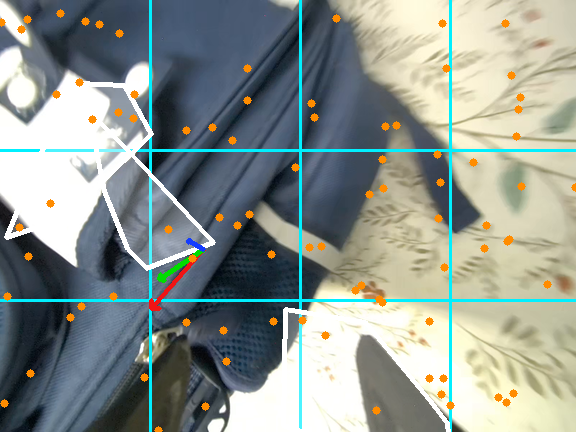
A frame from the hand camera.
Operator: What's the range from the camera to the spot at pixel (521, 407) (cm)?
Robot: 14.7
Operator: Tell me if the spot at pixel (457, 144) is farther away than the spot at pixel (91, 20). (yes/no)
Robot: Yes
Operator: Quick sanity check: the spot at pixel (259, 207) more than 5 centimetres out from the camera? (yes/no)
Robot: Yes
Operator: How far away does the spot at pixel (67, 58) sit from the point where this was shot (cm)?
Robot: 12.0
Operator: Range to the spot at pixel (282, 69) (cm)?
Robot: 11.8
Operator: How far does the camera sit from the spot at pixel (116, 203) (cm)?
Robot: 9.5
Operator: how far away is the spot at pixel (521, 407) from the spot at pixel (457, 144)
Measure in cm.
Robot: 15.3
